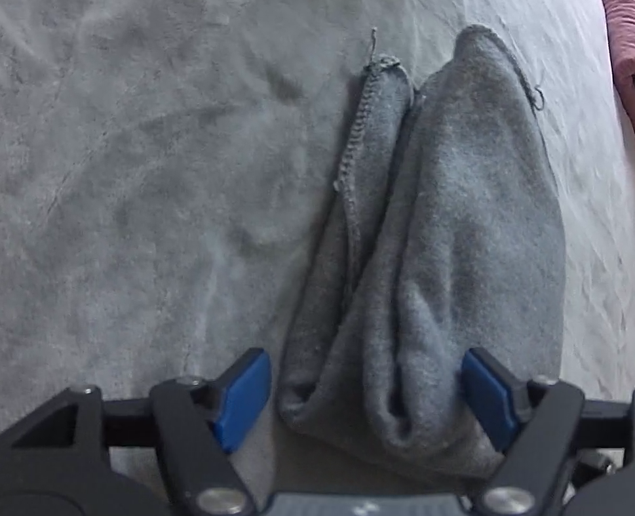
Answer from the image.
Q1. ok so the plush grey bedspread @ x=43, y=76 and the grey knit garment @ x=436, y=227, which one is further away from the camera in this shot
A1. I think the grey knit garment.

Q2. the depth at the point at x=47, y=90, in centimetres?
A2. The point at x=47, y=90 sits about 11.9 cm away.

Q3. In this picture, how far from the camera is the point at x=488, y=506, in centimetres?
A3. The depth is 6.0 cm.

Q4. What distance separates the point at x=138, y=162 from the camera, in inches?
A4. 5.5 in, roughly.

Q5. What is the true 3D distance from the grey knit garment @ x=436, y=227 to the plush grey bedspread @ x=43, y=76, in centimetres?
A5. Somewhere around 13.3 cm.

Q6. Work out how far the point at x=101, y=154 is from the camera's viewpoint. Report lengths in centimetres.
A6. That's 13.1 cm.

